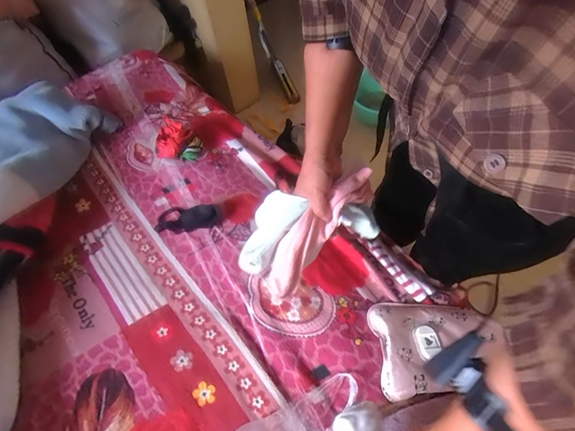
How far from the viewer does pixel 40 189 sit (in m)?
0.71

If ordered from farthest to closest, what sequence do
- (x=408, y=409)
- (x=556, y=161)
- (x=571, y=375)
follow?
(x=408, y=409), (x=571, y=375), (x=556, y=161)

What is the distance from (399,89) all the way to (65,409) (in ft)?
2.31

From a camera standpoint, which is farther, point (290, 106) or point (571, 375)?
point (290, 106)

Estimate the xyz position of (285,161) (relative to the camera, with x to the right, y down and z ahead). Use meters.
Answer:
(-0.005, -0.144, 0.806)

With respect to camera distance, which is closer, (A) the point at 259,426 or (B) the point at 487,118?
(B) the point at 487,118

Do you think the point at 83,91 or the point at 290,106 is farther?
the point at 290,106

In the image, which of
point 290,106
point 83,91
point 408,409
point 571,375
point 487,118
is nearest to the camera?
point 487,118

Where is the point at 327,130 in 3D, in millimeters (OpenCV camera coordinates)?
(53, -115, 409)

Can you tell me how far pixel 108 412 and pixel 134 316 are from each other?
0.519 feet

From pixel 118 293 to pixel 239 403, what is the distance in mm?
324

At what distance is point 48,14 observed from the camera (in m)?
0.98

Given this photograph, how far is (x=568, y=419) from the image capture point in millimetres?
229

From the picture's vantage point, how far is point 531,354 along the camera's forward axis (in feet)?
0.82

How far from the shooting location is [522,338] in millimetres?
271

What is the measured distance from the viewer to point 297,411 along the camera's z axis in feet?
1.59

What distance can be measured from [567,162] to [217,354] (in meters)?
0.56

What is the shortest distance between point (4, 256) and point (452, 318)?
85.7 centimetres

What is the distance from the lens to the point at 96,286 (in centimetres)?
62.5

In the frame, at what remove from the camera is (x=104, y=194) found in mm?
758

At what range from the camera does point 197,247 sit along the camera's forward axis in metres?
0.67

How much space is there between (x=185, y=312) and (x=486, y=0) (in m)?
0.61

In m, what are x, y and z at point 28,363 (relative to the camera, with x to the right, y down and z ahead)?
(-0.477, 0.272, 0.559)
